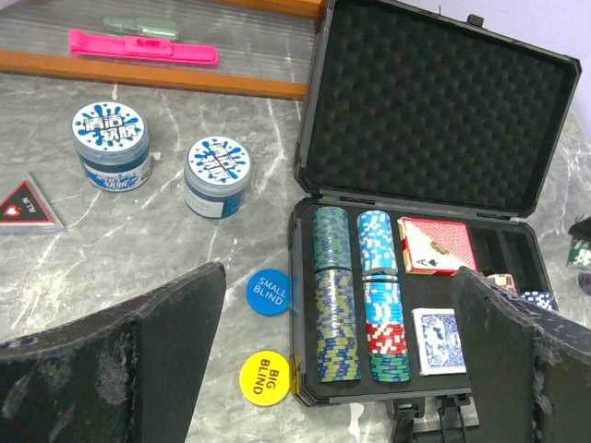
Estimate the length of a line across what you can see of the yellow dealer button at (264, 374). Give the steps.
Real size ≈ 5.0 cm
Edge pixels: (264, 351), (264, 405)
Size in the image = 405 - 351 = 54 px
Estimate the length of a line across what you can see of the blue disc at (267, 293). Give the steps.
Real size ≈ 4.9 cm
Edge pixels: (267, 269), (267, 315)
Size in the image = 315 - 269 = 46 px
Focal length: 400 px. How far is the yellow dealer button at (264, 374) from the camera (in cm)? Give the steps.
Depth = focal length * real size / size in the image = 400 * 5.0 / 54 = 37.0 cm
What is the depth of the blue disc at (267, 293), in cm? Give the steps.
Depth = focal length * real size / size in the image = 400 * 4.9 / 46 = 42.6 cm
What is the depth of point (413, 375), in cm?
38.9
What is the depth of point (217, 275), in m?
0.14
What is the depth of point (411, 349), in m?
0.40
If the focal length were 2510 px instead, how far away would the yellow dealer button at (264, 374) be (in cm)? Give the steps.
Depth = focal length * real size / size in the image = 2510 * 5.0 / 54 = 232.4 cm
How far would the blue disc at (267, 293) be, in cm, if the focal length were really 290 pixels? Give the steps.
Depth = focal length * real size / size in the image = 290 * 4.9 / 46 = 30.9 cm
